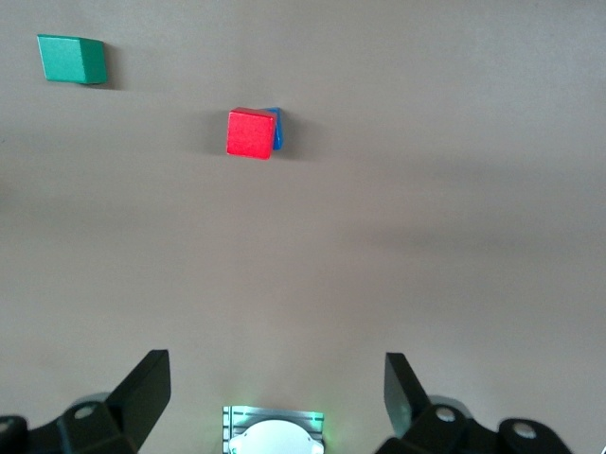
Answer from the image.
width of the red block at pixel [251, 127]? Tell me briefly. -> 5.2 cm or so.
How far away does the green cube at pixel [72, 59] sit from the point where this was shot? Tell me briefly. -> 42.6 cm from the camera.
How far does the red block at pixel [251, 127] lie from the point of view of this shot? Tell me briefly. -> 41.1 cm, roughly.
